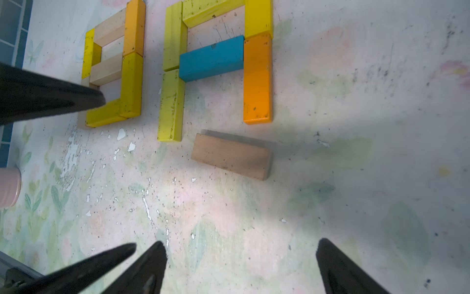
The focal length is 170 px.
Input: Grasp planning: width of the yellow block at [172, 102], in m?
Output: 0.032
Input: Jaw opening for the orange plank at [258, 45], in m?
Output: 0.030
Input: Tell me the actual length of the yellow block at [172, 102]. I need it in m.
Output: 0.091
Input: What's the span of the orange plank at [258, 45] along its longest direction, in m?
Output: 0.092
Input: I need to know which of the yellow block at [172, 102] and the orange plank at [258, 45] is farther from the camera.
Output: yellow block
